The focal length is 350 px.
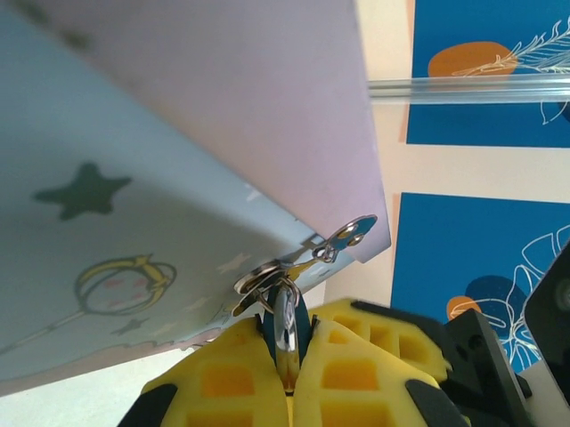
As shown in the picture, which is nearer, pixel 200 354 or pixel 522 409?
pixel 200 354

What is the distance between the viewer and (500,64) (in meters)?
0.68

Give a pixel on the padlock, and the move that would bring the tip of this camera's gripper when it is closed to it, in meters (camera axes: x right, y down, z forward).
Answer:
(287, 322), offset (-0.001, -0.011, -0.017)

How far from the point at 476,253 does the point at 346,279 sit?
0.26 m

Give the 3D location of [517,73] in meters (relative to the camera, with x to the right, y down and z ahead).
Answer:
(0.465, -0.279, 0.693)

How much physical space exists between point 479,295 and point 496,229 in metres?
0.13

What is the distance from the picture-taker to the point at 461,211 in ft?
2.30

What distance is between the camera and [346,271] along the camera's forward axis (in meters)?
0.73

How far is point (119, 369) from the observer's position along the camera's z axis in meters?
0.19

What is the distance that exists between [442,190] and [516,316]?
0.27 m

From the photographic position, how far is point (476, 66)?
27.23 inches

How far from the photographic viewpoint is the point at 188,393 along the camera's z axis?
6.0 cm

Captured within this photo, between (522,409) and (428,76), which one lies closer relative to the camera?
(522,409)

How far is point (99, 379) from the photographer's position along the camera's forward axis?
17.9 centimetres

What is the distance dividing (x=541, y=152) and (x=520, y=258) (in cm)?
21.7

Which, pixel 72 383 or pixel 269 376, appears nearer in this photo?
pixel 269 376

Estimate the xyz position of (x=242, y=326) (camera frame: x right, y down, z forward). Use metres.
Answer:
(-0.011, 0.028, 0.087)

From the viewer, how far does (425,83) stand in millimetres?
759
